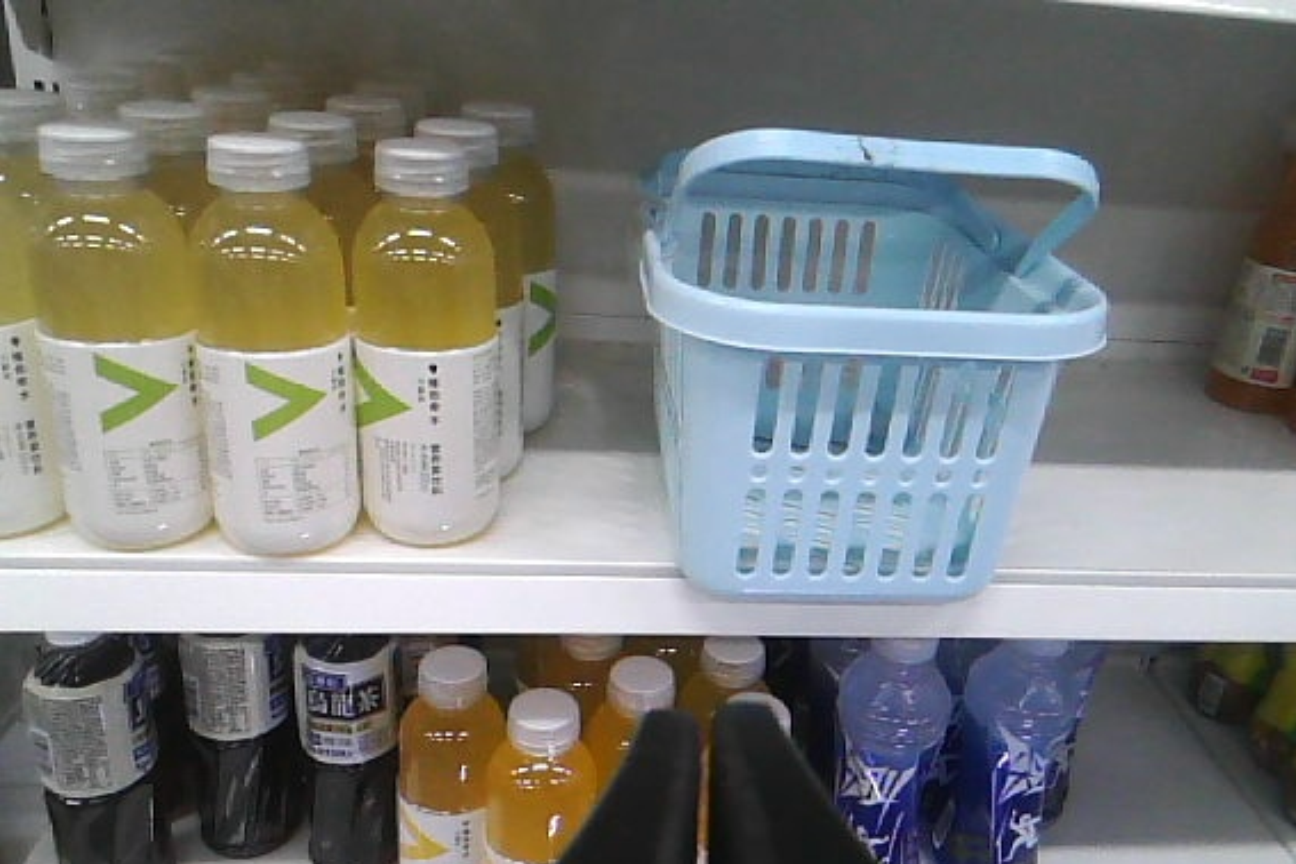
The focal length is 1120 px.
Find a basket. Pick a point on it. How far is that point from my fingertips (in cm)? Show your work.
Where the fingertips would meet: at (702, 784), depth: about 12.0 cm
Basket: at (844, 494), depth: about 49.7 cm
Ahead = object depth - fingertip depth = 49.7 - 12.0 = 37.7 cm
Right of the fingertips: about 6.4 cm
Down from the fingertips: about -3.4 cm
Straight-line distance = sqrt(ahead^2 + right^2 + down^2) = sqrt(37.7^2 + 6.4^2 + (-3.4)^2) = 38.4 cm
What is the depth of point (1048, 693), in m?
0.707
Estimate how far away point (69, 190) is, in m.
0.463
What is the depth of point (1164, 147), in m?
0.835
